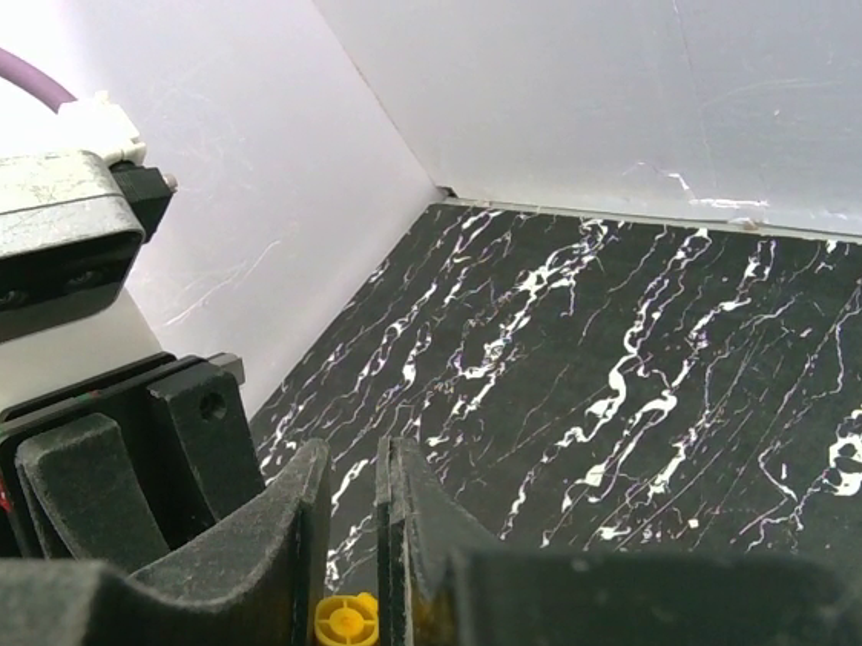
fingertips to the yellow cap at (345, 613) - 51 mm
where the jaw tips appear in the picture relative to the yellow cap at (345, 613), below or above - above
